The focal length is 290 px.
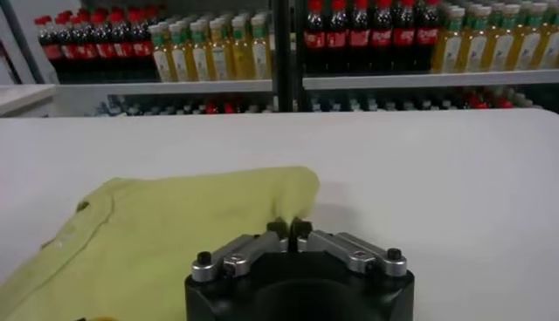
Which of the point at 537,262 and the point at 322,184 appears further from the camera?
the point at 322,184

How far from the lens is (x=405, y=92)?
1182mm

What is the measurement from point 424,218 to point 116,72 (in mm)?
1169

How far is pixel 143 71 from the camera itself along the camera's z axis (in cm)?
106.0

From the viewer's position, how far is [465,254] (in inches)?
9.22

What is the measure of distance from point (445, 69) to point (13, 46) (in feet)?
7.14

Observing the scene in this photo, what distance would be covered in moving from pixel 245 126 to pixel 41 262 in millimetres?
318

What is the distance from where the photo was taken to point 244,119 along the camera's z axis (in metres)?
0.51

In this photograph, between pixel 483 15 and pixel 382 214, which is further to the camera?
pixel 483 15

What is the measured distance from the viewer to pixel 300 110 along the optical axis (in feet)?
3.20

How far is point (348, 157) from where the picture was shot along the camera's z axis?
0.38m

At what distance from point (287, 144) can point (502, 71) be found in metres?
0.88

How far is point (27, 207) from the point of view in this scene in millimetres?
326

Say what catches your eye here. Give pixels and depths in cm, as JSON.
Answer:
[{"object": "shirt", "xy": [175, 227], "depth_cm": 27.4}]

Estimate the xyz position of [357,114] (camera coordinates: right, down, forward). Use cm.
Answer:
(13.1, -8.2, 50.2)

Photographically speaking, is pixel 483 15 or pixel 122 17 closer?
pixel 483 15

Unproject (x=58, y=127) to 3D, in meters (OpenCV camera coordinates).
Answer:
(-0.426, -0.064, 0.537)

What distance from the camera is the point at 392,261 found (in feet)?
0.51
